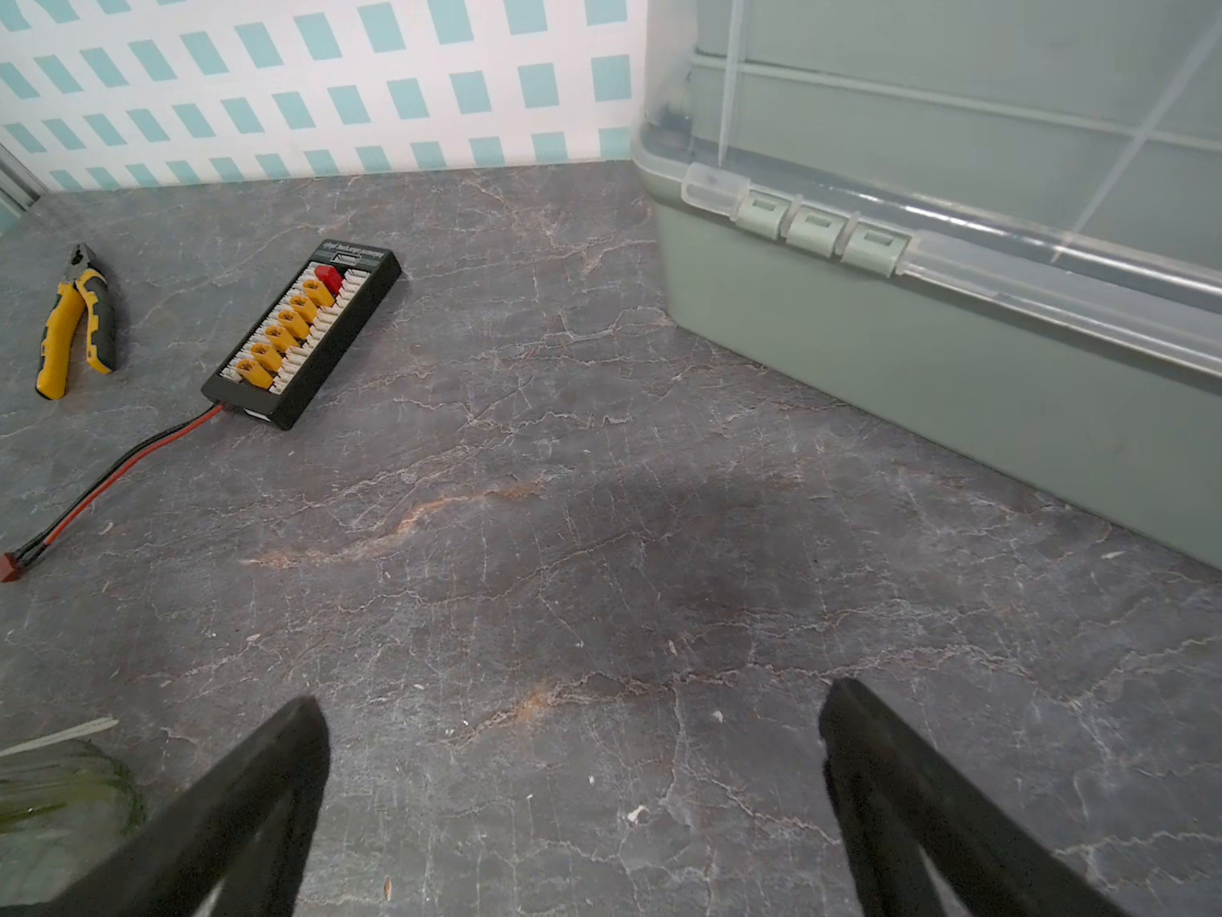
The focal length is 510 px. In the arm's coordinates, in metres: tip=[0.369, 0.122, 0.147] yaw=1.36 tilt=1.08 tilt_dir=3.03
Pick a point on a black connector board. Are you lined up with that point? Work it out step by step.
Black connector board: at (303, 341)
Going straight down, the gripper lands at: (628, 788)
Offset right in the image ~ -0.209 m
Offset up in the image ~ 0.245 m
Image right, in the arm's axes = (cos(yaw), sin(yaw)) = (cos(1.36), sin(1.36)) = (0.209, 0.978)
Image up, in the arm's axes = (-sin(yaw), cos(yaw)) = (-0.978, 0.209)
Move = offset right * image right + offset up * image up = -0.209 * (0.209, 0.978) + 0.245 * (-0.978, 0.209) = (-0.283, -0.153) m
New position = tip + move = (0.369, 0.122) + (-0.283, -0.153) = (0.086, -0.031) m
Distance to move = sqrt((-0.283)**2 + (-0.153)**2) = 0.322 m
Lined up (within 0.02 m)? 0.322 >= 0.02, so no
